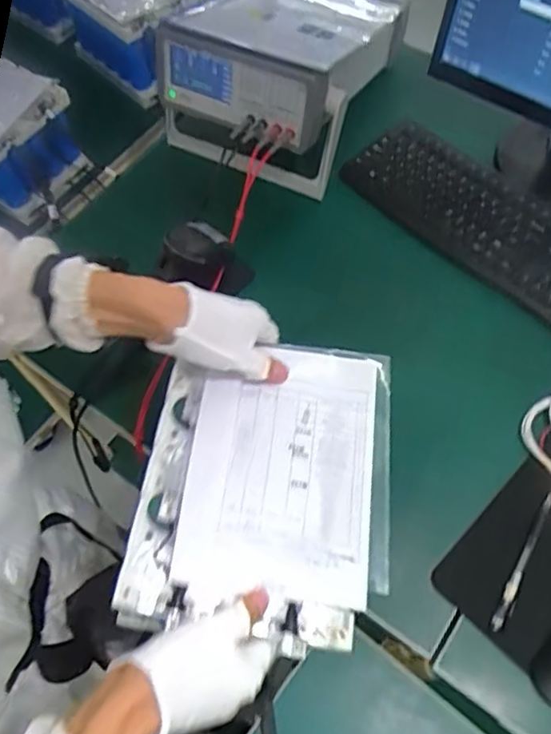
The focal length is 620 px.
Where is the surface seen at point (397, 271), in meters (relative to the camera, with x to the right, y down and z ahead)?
(0.168, -0.132, 0.859)

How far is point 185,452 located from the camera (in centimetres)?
51.1

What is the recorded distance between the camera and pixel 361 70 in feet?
3.526

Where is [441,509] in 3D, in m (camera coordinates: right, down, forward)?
(0.186, 0.159, 0.707)

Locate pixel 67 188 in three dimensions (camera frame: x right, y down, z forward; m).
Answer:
(-0.379, -0.327, 1.117)

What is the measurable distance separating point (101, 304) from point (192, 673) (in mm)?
277

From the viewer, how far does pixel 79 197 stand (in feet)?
3.641

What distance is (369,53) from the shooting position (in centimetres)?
103.3

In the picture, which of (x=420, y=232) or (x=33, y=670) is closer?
(x=33, y=670)

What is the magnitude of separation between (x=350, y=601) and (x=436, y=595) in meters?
0.238

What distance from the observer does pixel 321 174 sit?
2.879 feet

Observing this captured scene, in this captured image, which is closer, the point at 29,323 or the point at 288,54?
the point at 29,323

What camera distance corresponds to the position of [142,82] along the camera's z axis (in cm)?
119.2

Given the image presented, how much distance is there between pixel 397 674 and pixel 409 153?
0.691m

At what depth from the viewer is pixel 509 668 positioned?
24.42 inches

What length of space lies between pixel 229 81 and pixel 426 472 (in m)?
0.556

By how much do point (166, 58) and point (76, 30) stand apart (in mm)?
532

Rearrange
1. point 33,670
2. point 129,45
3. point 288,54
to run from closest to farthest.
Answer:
point 33,670 < point 288,54 < point 129,45

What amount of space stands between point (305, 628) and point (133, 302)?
0.278 metres

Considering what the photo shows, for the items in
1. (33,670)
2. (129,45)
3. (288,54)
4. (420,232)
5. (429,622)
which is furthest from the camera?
(129,45)

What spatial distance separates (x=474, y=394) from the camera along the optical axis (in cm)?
76.6

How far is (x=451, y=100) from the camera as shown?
0.931 metres
